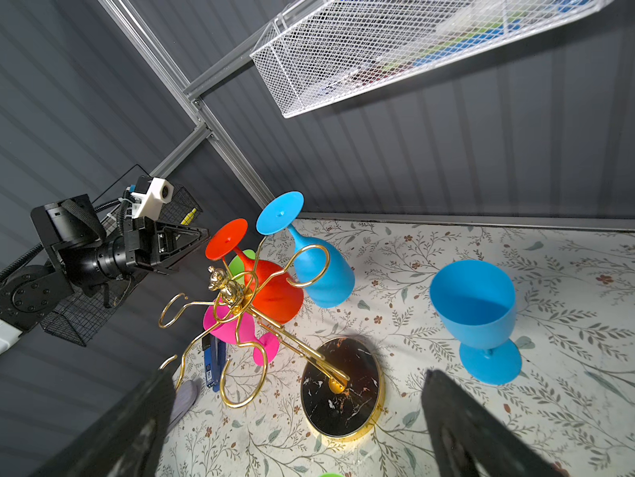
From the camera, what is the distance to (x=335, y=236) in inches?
29.79

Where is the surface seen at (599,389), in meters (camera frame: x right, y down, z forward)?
(0.333, 0.167, 0.348)

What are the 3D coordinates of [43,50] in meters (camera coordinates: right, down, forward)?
(-0.597, -0.384, 0.527)

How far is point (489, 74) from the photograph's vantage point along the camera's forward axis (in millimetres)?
397

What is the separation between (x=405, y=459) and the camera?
0.389 meters

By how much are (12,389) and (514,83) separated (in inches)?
42.36

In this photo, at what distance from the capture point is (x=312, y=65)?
0.376 m

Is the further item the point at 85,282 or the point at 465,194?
the point at 465,194

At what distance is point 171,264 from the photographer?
1.288ft

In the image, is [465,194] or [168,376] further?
[465,194]

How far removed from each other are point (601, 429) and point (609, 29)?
416 millimetres

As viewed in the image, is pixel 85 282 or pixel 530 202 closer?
pixel 85 282

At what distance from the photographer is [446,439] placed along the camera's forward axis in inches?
3.52

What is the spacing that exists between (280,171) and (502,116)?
22.80 inches

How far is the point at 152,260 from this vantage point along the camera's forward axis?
370mm

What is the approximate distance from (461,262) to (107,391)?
871mm

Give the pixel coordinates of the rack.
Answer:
(339, 384)

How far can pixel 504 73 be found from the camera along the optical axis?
0.388 meters
